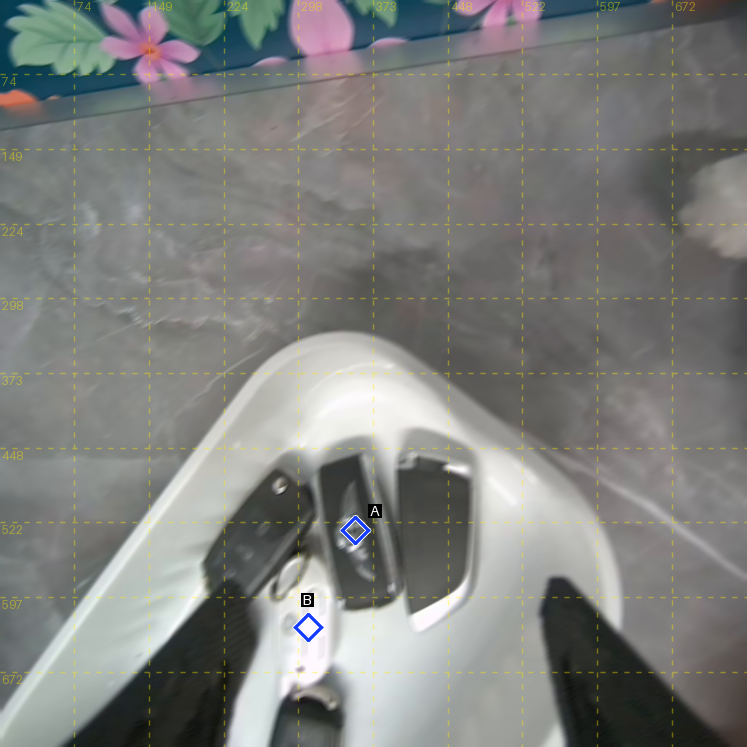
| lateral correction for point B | left |
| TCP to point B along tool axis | 66 mm |
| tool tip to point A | 105 mm |
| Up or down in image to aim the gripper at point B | down |
